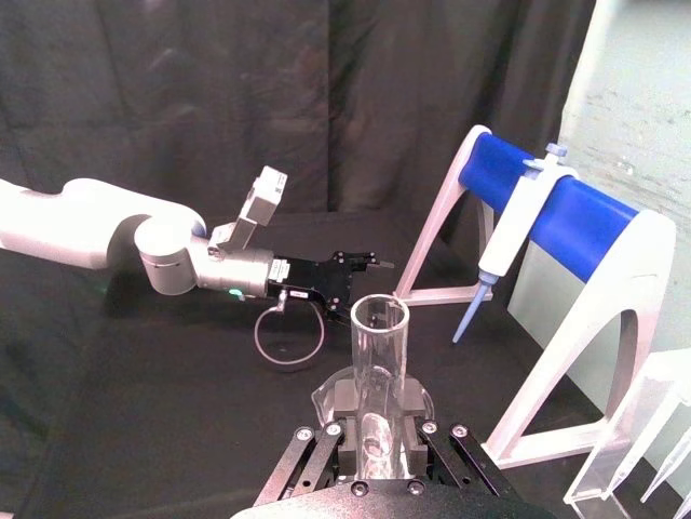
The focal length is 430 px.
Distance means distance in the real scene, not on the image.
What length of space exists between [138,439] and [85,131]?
594 millimetres

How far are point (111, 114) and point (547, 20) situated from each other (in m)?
0.82

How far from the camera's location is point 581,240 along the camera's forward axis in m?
0.37

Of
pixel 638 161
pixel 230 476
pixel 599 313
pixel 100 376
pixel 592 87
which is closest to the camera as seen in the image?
pixel 599 313

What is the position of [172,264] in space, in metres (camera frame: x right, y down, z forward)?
(-0.191, 0.004, 0.470)

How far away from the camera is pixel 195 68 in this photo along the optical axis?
2.439 feet

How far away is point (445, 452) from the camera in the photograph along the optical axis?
0.508 feet

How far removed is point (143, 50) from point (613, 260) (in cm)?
76.2

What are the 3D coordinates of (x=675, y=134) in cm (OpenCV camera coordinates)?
(52.8, -20.1, 67.3)

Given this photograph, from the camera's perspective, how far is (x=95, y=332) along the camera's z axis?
556 millimetres

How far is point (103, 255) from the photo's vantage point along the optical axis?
469 mm

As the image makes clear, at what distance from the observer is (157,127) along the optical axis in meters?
0.78

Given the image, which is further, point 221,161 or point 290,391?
point 221,161

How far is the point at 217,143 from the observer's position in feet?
2.68

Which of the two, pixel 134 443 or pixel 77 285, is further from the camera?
pixel 77 285

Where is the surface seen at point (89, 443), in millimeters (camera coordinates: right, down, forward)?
(-256, 184, 421)

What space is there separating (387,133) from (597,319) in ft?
2.08

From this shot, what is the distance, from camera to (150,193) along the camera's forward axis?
2.756 feet

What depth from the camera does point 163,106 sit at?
30.09 inches

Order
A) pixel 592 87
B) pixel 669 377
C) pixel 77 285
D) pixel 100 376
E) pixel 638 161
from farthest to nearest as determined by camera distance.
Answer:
1. pixel 77 285
2. pixel 592 87
3. pixel 638 161
4. pixel 100 376
5. pixel 669 377

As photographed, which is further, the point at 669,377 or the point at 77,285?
the point at 77,285

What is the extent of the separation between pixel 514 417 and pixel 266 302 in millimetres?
377

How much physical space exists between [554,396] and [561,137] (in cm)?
61.0
